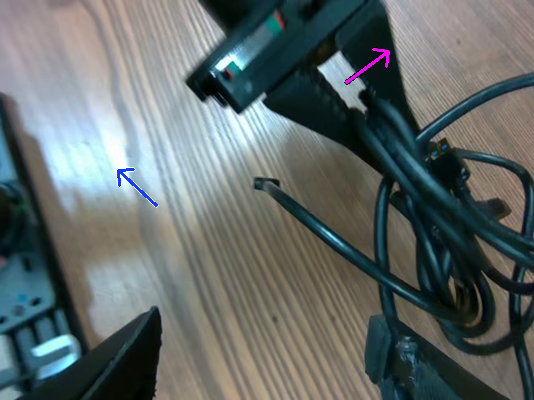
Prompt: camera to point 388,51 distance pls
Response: Approx. 14.3 centimeters

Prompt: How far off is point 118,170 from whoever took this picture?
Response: Approx. 35.0 centimeters

